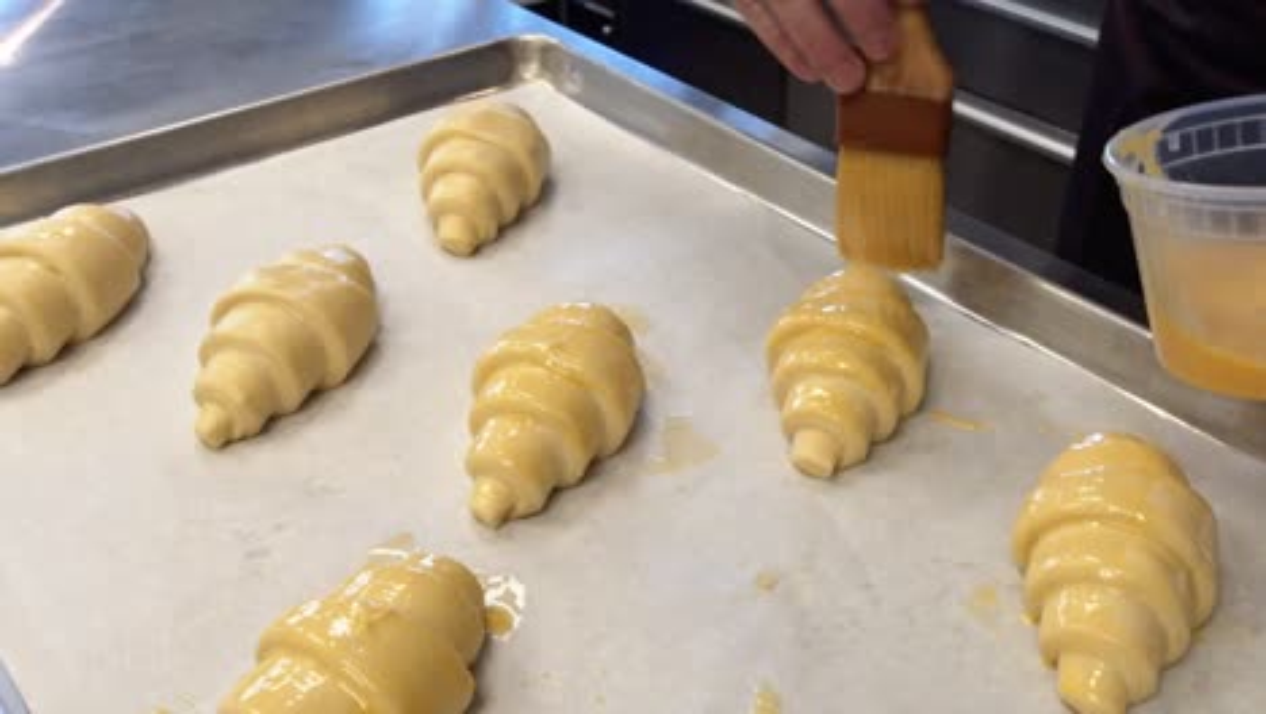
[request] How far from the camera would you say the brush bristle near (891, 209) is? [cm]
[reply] 90.3 cm.
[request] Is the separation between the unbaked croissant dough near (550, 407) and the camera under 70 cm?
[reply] No.
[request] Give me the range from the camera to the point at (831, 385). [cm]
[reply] 91.4 cm.
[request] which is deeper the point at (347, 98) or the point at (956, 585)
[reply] The point at (347, 98).
